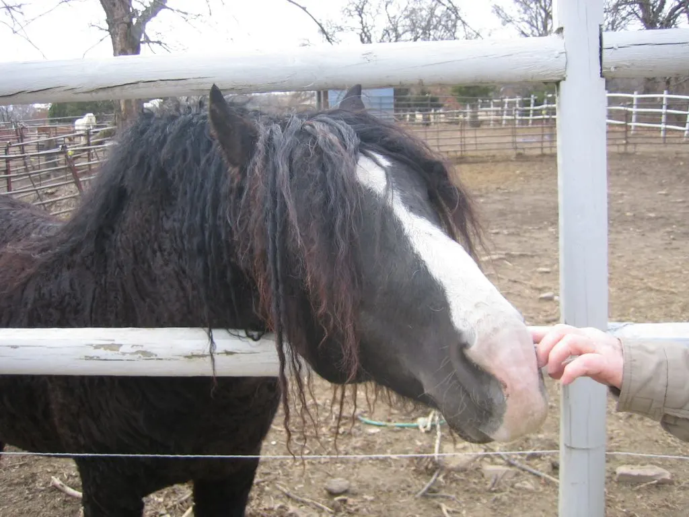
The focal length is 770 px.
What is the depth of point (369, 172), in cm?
106.7
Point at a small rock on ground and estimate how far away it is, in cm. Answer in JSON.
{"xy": [642, 474], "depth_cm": 191.4}
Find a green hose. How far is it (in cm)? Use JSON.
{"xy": [395, 423], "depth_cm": 228.6}
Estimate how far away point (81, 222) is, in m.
1.372
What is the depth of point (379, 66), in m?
1.109
